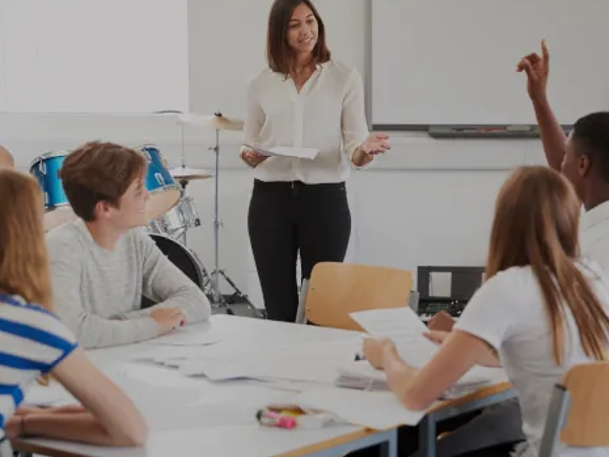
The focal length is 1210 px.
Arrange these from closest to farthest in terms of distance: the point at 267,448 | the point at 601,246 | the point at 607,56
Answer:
the point at 267,448, the point at 601,246, the point at 607,56

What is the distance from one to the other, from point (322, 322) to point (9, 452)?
1610 mm

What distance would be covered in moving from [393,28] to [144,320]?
358 cm

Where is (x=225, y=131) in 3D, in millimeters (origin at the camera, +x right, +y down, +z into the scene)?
(-413, -510, 6375)

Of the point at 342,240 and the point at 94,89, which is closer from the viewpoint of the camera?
the point at 342,240

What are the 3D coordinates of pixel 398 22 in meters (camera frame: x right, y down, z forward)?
(0.48, -1.05, 6.20)

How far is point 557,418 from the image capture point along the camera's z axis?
222 centimetres

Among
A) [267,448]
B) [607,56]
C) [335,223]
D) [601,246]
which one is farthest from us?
[607,56]

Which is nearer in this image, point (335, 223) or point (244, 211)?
point (335, 223)

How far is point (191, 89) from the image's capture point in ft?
21.0

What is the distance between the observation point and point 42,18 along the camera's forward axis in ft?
21.7

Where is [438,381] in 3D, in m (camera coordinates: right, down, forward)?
(0.25, 0.29, 2.31)

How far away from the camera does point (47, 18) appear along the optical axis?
6635mm

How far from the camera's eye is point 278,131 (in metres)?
4.35

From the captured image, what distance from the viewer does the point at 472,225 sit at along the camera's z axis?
6.36 m

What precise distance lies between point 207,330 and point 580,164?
1.01 metres

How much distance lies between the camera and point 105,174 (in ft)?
9.68

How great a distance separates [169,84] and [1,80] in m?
0.92

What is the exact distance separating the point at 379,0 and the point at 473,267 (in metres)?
1.44

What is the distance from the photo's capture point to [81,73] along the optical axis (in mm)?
6680

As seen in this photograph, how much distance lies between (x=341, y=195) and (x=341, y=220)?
9cm

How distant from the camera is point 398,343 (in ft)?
9.05

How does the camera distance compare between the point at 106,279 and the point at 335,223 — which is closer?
the point at 106,279
